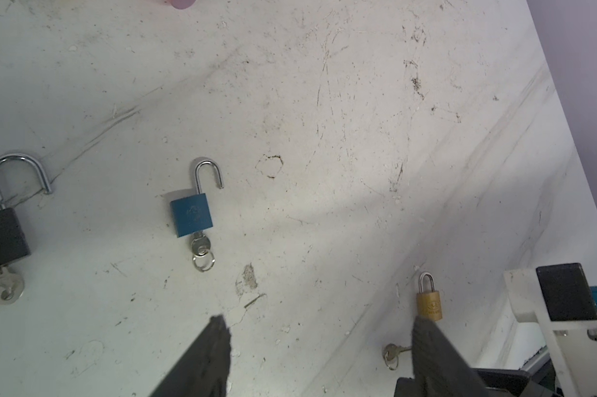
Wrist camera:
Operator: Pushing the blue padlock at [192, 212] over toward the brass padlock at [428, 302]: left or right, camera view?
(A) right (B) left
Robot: A
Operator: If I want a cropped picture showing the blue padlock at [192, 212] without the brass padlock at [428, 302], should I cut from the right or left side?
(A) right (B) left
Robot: A
